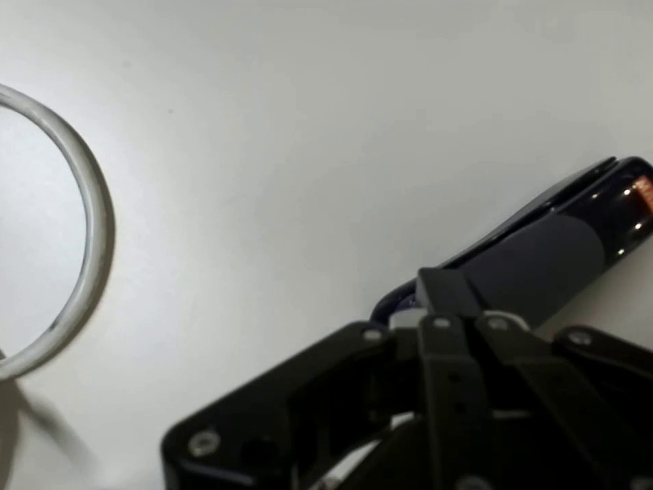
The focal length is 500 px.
Okay, point (445, 302) versus point (541, 153): which one's closer to the camera?
Answer: Point (445, 302)
Tell me which of point (175, 372) and point (446, 290) is more distant from the lens.
Answer: Point (175, 372)
From where this photo was taken, how far away is point (78, 362)?
Answer: Approx. 22.5 centimeters
I'd like the distance from the camera to point (64, 299).
Answer: Approx. 22.7 centimeters
I'd like the distance from the camera to point (275, 86).
Answer: Approx. 23.9 centimeters
